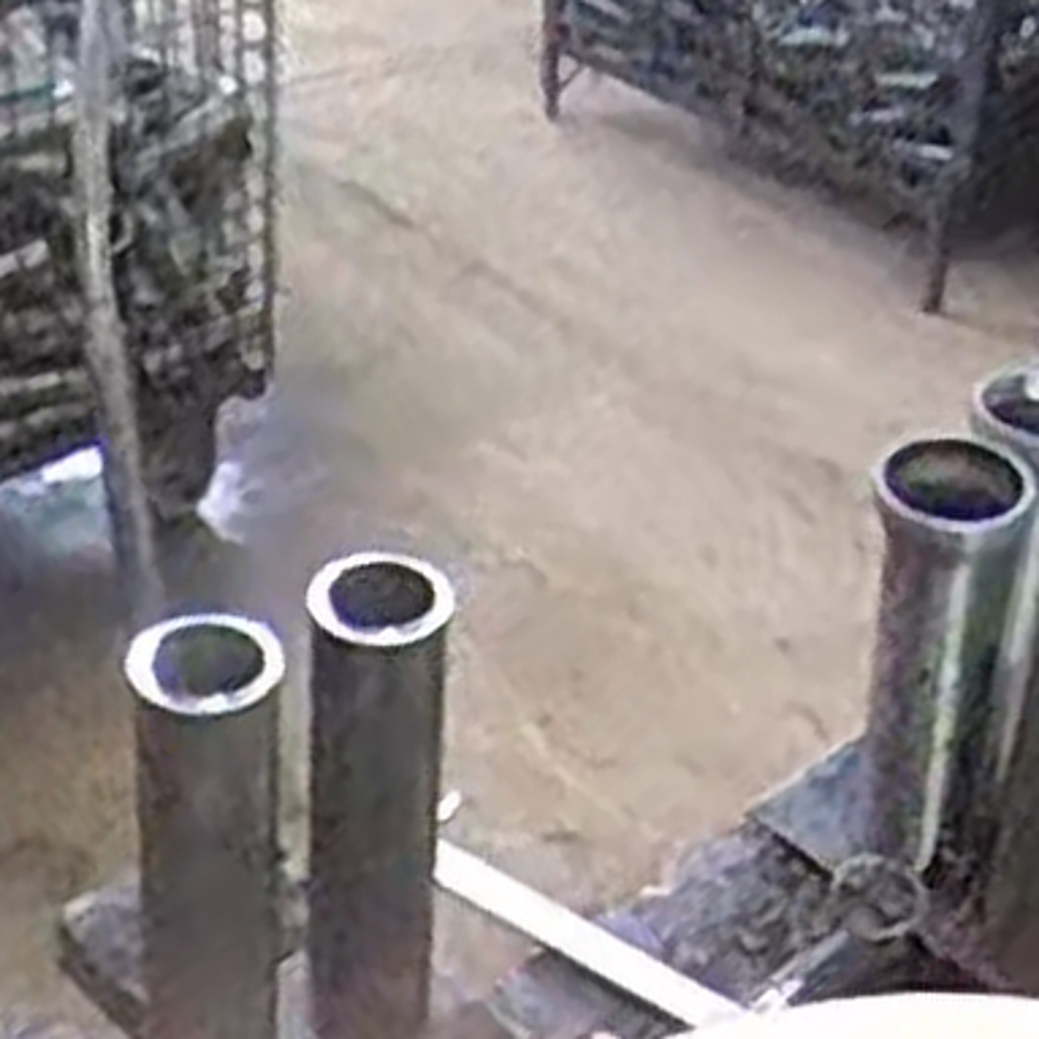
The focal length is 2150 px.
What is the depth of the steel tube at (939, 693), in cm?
85.0
